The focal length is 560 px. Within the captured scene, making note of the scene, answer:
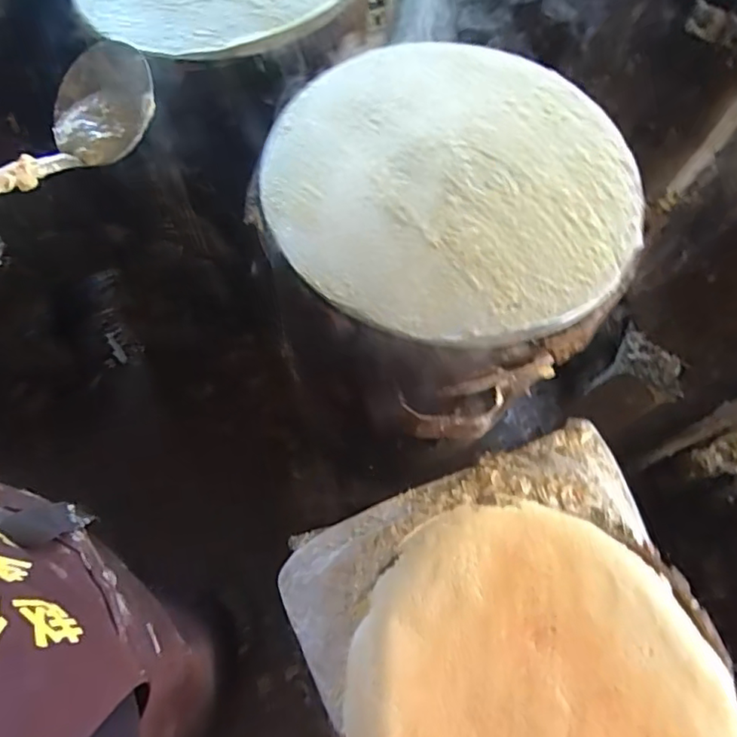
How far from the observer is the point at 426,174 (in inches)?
21.81

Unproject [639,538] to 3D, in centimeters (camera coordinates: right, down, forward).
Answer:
(30.8, 19.3, 67.4)

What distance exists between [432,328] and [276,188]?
0.700 feet

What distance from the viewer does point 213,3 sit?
666 mm

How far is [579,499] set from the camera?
0.67 metres

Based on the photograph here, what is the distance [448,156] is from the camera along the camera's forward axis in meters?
0.56

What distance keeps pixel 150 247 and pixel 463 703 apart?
0.99 meters

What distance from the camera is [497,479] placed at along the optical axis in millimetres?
679

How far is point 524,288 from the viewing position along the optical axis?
0.53 metres

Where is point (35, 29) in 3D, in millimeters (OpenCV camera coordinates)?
(-433, -442, 688)

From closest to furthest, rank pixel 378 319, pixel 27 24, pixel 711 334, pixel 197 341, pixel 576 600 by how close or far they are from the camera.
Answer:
pixel 378 319
pixel 576 600
pixel 27 24
pixel 711 334
pixel 197 341

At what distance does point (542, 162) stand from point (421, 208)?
0.14 metres

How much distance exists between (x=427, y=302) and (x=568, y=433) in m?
0.32

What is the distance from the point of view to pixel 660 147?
3.576 ft

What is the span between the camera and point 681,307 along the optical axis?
978 mm

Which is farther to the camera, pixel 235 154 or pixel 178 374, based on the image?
pixel 178 374

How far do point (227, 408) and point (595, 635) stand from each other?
99.0 cm

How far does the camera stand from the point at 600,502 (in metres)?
0.68

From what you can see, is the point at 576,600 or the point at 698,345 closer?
the point at 576,600

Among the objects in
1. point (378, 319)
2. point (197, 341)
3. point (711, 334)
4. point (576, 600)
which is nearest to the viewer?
point (378, 319)

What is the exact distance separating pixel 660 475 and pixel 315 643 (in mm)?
954

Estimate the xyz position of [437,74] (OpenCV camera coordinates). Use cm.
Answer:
(7.3, -32.1, 60.5)

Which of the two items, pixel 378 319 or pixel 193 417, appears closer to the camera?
pixel 378 319
